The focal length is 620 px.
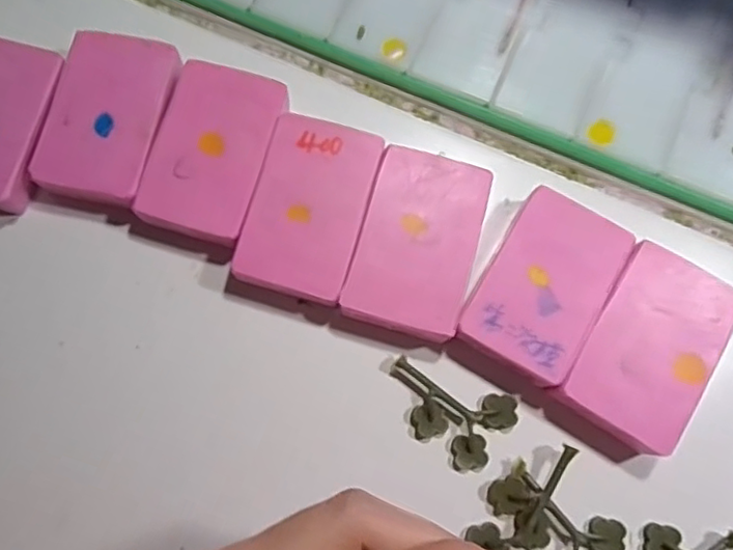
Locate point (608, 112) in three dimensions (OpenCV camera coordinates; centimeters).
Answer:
(10.3, -6.9, 27.0)

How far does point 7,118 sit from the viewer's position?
0.794 ft

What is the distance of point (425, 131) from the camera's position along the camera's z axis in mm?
271

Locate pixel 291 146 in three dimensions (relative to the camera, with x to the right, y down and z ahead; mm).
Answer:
(-30, -52, 247)

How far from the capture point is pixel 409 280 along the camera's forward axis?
0.240 meters

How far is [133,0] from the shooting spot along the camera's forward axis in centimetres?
28.0

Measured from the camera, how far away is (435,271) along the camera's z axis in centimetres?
24.2

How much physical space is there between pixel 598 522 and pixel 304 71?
0.220 m

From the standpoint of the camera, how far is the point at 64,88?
247mm

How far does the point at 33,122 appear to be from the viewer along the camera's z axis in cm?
24.3

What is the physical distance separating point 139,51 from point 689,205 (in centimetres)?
24.1

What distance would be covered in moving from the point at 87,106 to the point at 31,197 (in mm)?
46

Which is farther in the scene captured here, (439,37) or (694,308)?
(439,37)

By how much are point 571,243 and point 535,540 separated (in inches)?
4.44

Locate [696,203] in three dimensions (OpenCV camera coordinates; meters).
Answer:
(0.137, -0.030, 0.267)

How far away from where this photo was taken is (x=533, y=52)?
10.78 inches

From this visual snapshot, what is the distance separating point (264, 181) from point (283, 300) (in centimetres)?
4.9

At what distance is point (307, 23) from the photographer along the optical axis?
0.272 meters

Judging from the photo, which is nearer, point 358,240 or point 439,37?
point 358,240

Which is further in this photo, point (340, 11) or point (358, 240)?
point (340, 11)

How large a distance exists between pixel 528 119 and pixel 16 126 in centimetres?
21.3
